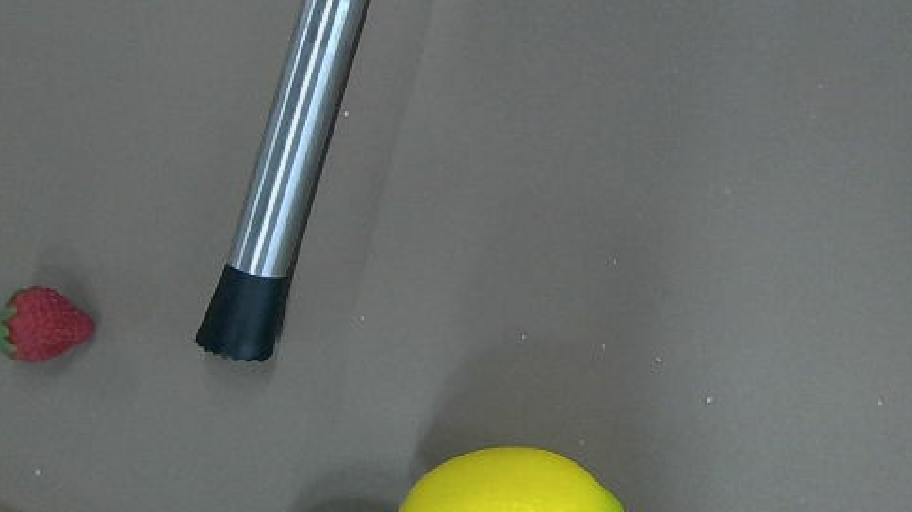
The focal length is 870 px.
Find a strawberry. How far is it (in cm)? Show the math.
Location: (40, 322)
Opposite edges: (45, 287), (45, 358)
Size in the image = 358 - 287 = 71 px
Actual size ~ 3.0 cm
Depth = focal length * actual size / size in the image = 870 * 3.0 / 71 = 36.8 cm
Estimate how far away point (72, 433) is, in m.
0.392
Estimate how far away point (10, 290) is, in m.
0.399
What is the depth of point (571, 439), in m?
0.355
